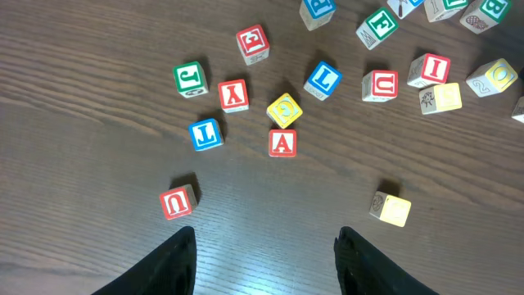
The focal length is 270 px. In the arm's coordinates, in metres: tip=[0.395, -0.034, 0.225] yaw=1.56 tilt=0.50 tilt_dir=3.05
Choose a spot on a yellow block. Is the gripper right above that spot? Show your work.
Yellow block: pixel (284, 111)
Spot straight below the gripper: (254, 182)
Offset right in the picture ≈ 0.032 m
Offset up in the picture ≈ 0.083 m
Picture right, in the arm's axes = (cos(yaw), sin(yaw)) = (cos(1.56), sin(1.56)) = (0.011, 1.000)
Picture up, in the arm's axes = (-sin(yaw), cos(yaw)) = (-1.000, 0.011)
Move = offset right × picture right + offset up × picture up = 0.032 × (0.011, 1.000) + 0.083 × (-1.000, 0.011) = (-0.083, 0.033) m
Goal = tip + move = (0.395, -0.034) + (-0.083, 0.033) = (0.312, -0.001) m
Length of the move = √((-0.083)² + 0.033²) = 0.089 m
Lined up (within 0.02 m)? 0.089 ≥ 0.02, so no
